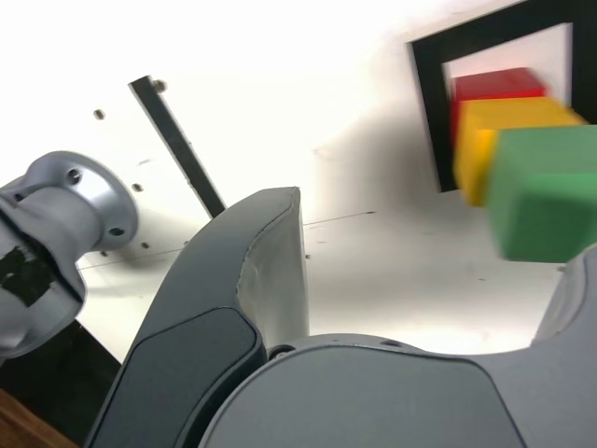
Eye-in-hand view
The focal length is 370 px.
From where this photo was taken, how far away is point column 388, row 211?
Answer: 28.4 cm
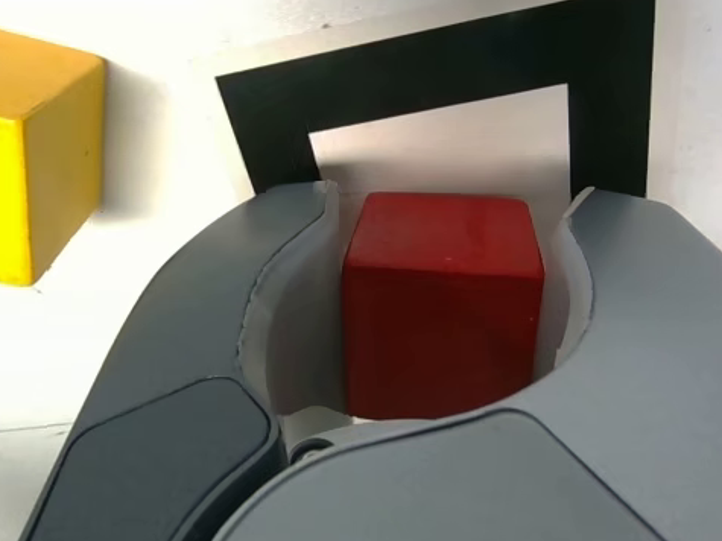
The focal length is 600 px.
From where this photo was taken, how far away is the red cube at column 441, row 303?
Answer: 11.7 cm
